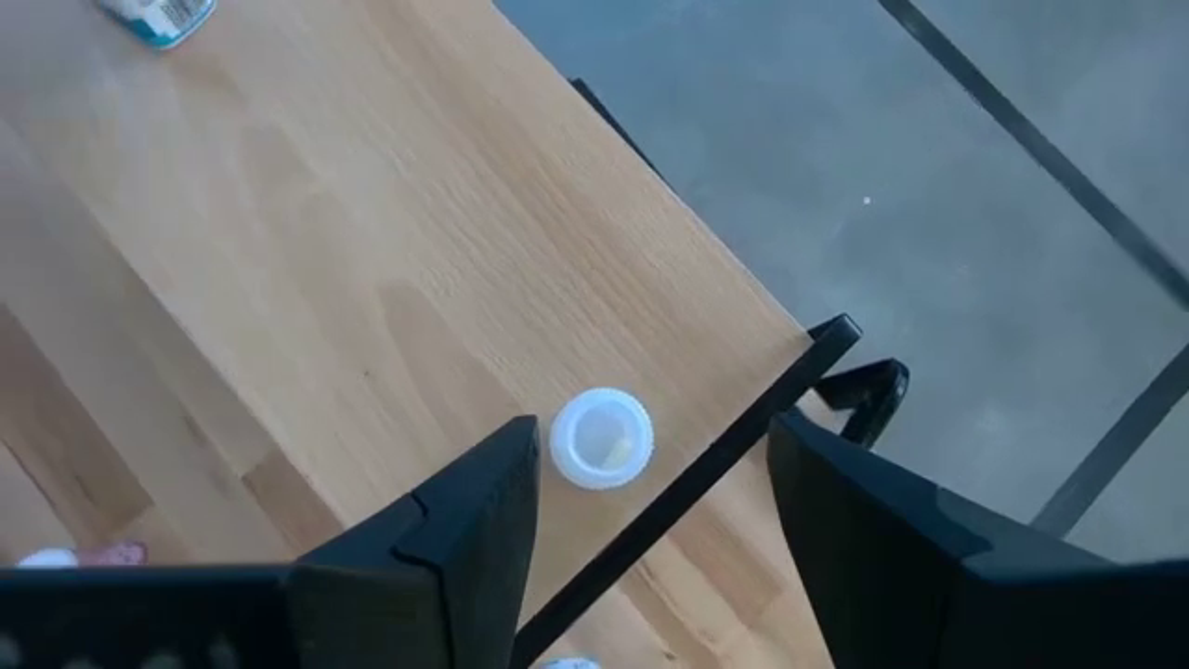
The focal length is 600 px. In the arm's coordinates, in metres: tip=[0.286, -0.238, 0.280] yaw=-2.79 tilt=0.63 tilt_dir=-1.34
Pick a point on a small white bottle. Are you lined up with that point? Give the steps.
Small white bottle: pixel (599, 441)
Spot straight below the gripper: (617, 464)
Gap right in the image ≈ -0.006 m
Gap up in the image ≈ 0.007 m
Image right, in the arm's axes = (cos(yaw), sin(yaw)) = (cos(-2.79), sin(-2.79)) = (-0.939, -0.344)
Image up, in the arm's axes = (-sin(yaw), cos(yaw)) = (0.344, -0.939)
Move = gap right · image right + gap up · image up = -0.006 · (-0.939, -0.344) + 0.007 · (0.344, -0.939) = (0.008, -0.005) m
New position = tip + move = (0.286, -0.238) + (0.008, -0.005) = (0.294, -0.243) m
Length of the move = √(0.008² + (-0.005)²) = 0.009 m
Lined up (within 0.02 m)? 0.009 < 0.02, so yes
